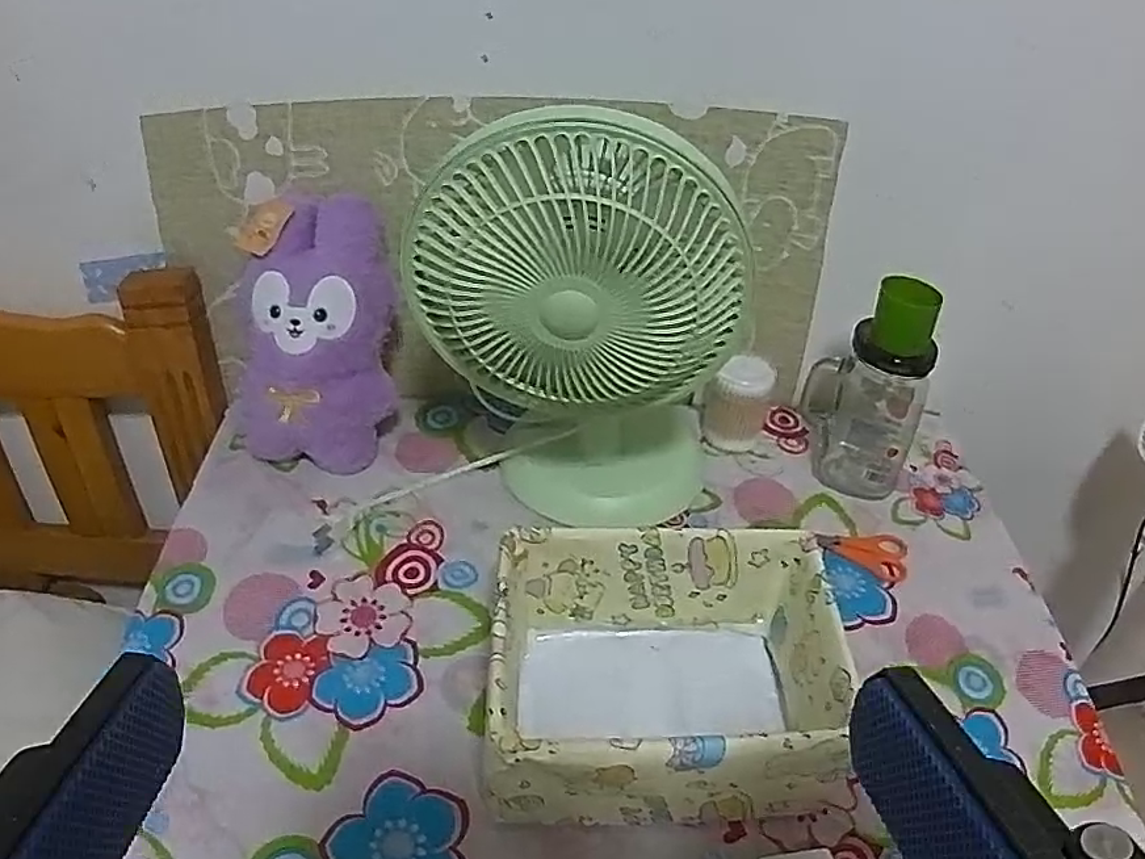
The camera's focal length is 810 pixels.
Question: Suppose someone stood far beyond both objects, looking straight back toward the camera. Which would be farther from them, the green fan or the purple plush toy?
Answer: the green fan

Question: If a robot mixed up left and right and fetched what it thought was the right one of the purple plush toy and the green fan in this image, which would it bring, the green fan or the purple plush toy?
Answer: the purple plush toy

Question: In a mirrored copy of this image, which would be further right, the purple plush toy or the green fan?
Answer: the purple plush toy

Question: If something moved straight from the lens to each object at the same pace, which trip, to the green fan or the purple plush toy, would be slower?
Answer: the purple plush toy

